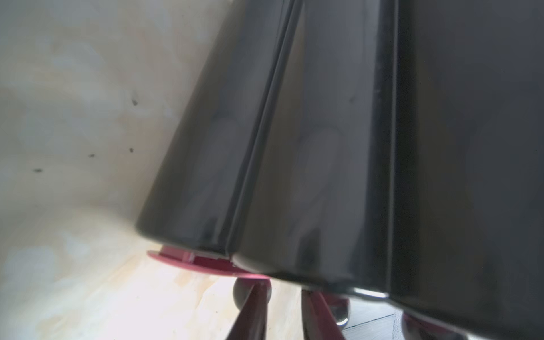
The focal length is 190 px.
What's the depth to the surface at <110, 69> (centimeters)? Roughly 9.4 cm
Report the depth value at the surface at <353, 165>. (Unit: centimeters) Roughly 7.0 cm
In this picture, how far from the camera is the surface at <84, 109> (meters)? Roughly 0.086 m
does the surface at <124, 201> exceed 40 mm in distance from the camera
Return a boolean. True
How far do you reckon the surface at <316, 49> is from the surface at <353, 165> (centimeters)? Roughly 5.5 cm
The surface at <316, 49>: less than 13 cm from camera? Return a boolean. True
